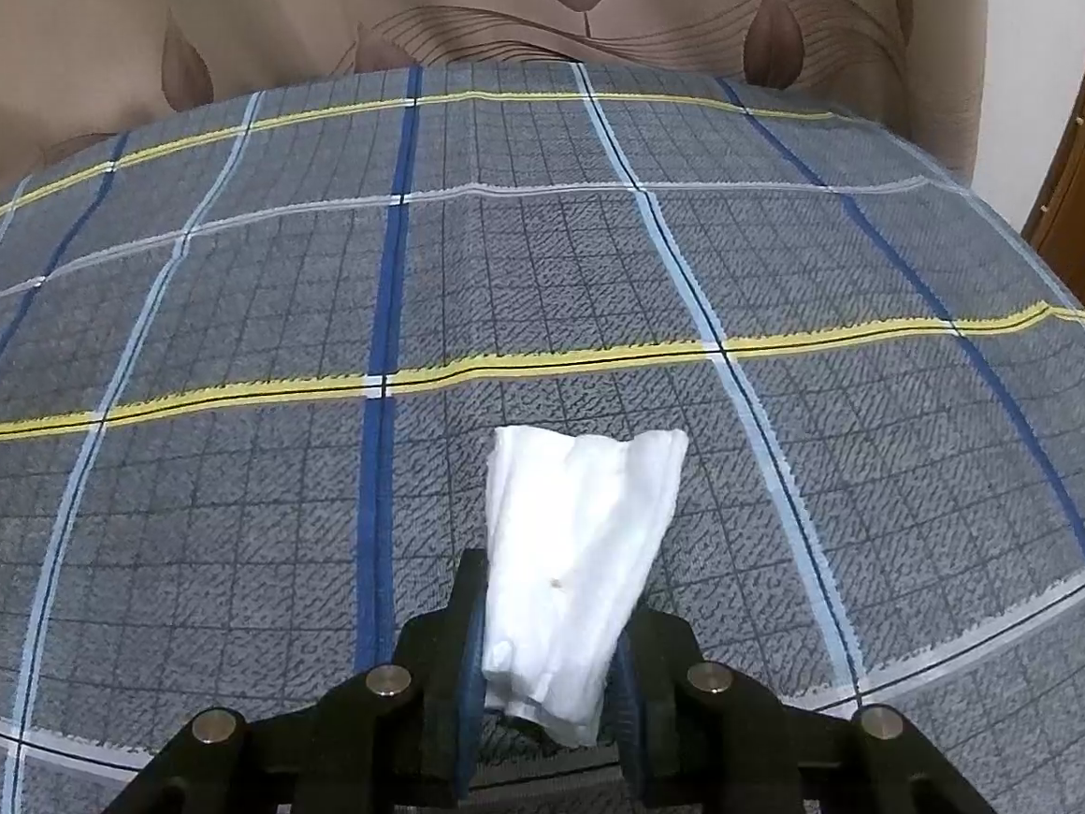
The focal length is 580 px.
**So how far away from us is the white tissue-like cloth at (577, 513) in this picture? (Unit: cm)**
11

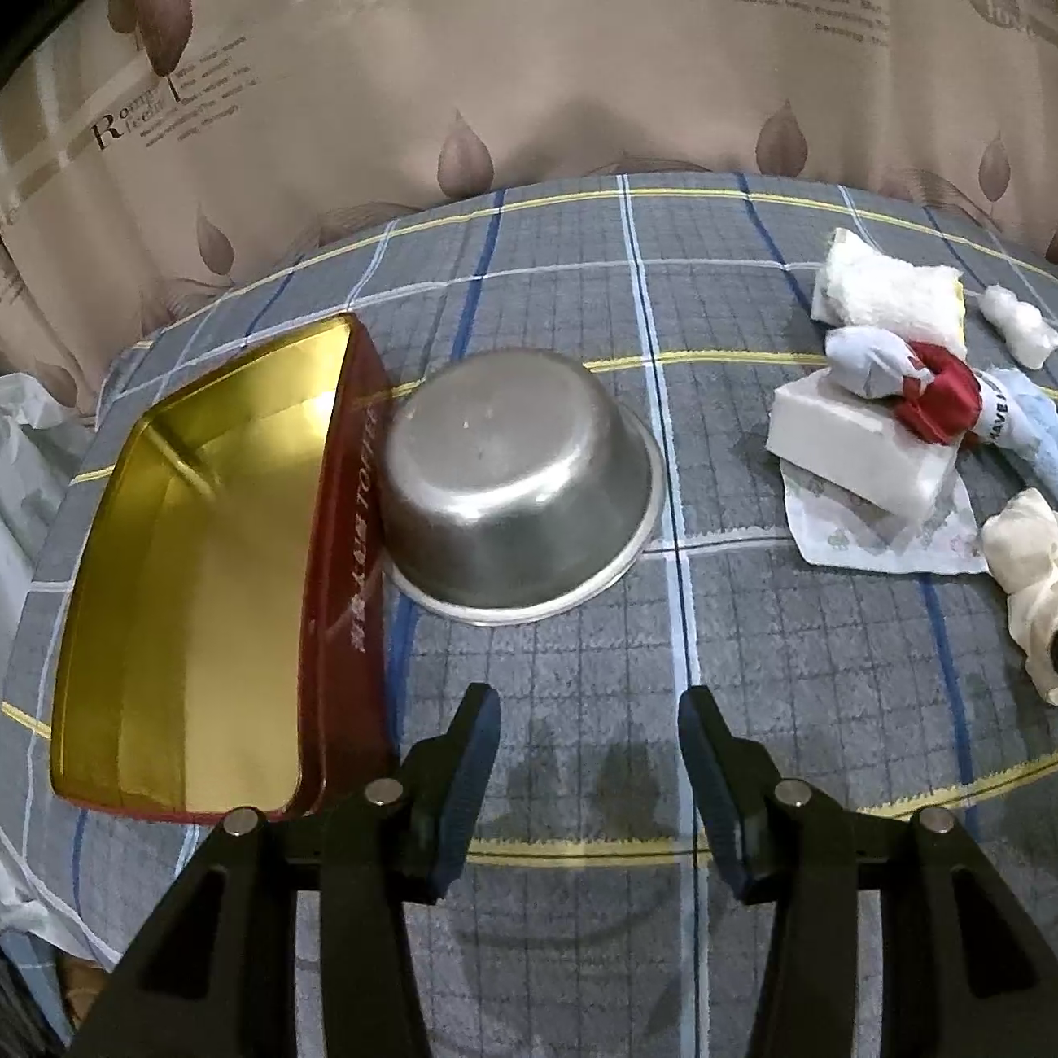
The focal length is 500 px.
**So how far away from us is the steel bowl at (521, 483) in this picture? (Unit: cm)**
16

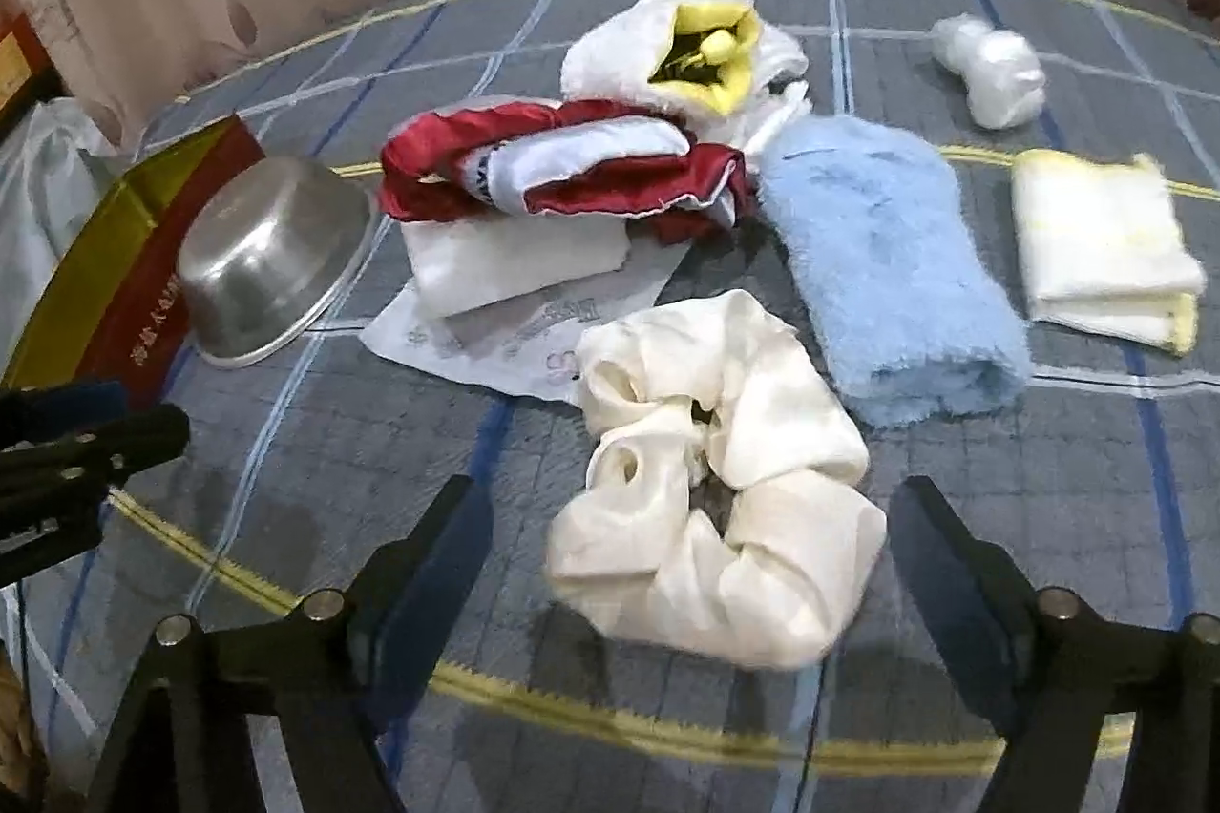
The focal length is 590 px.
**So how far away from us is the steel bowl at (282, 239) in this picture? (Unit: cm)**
21

